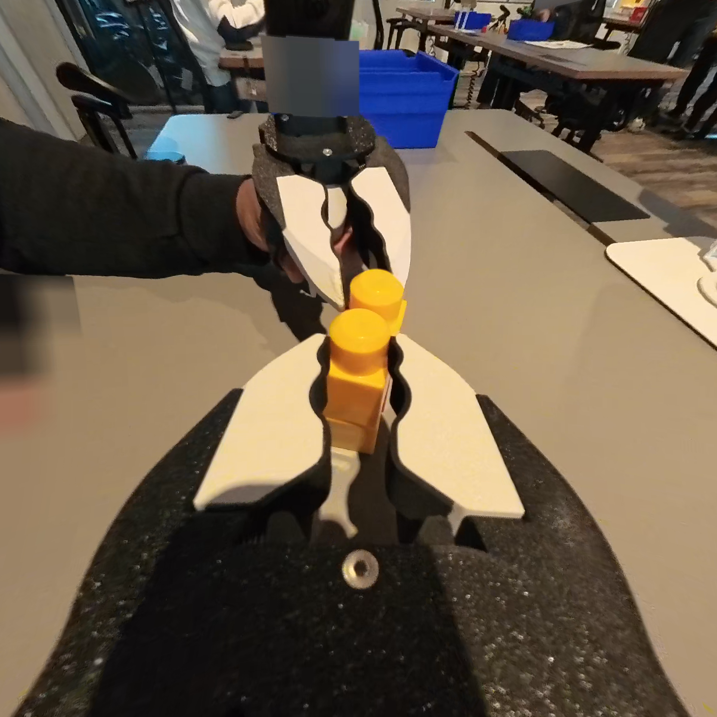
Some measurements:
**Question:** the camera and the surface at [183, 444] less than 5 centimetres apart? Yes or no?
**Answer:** No.

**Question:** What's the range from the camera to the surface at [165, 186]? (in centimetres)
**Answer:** Approximately 26.4 centimetres.

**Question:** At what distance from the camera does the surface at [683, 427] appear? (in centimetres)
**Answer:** Approximately 21.0 centimetres.

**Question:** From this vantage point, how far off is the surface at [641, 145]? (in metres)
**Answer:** Approximately 3.072 metres.

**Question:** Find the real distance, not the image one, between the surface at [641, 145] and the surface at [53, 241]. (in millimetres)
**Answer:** Approximately 4706 millimetres.

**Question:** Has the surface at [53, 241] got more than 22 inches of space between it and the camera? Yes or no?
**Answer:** No.

